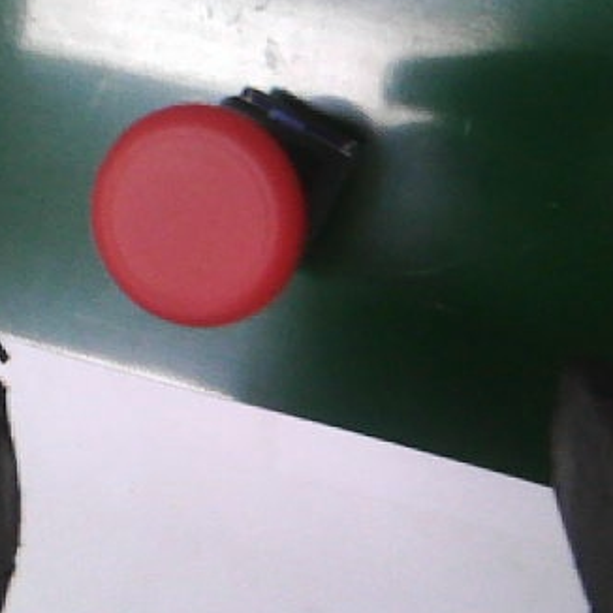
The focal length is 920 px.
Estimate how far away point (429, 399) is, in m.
0.225
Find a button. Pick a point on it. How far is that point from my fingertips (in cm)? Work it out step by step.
Where the fingertips would meet: at (300, 442), depth ≈ 11.7 cm
Button: at (196, 209), depth ≈ 16.3 cm
Ahead = object depth − fingertip depth = 16.3 − 11.7 = 4.6 cm
Right of the fingertips ≈ -1.7 cm
Down from the fingertips ≈ -2.8 cm
Straight-line distance = √(ahead² + right² + down²) = √(4.6² + (-1.7)² + (-2.8)²) = 5.6 cm
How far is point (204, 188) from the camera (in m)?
0.163
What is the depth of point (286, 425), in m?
0.308
